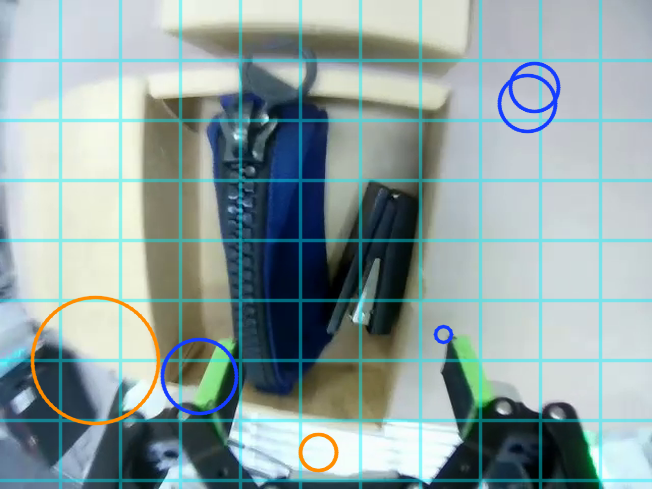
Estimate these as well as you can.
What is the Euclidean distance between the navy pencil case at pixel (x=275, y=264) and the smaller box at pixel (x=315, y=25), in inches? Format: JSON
{"result_in": 5.4}

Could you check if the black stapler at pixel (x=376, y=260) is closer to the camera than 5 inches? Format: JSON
{"result": false}

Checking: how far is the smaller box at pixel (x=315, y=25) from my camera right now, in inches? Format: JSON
{"result_in": 6.8}

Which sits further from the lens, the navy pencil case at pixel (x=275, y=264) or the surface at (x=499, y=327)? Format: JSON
{"result": "surface at (x=499, y=327)"}

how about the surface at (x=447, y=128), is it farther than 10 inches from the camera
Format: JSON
{"result": false}

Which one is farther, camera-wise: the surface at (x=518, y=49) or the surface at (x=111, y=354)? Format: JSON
{"result": "surface at (x=111, y=354)"}

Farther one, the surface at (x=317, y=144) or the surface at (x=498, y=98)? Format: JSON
{"result": "surface at (x=498, y=98)"}

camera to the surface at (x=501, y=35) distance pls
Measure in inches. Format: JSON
{"result_in": 9.2}

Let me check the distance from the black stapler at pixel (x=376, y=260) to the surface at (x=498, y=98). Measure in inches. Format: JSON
{"result_in": 6.4}

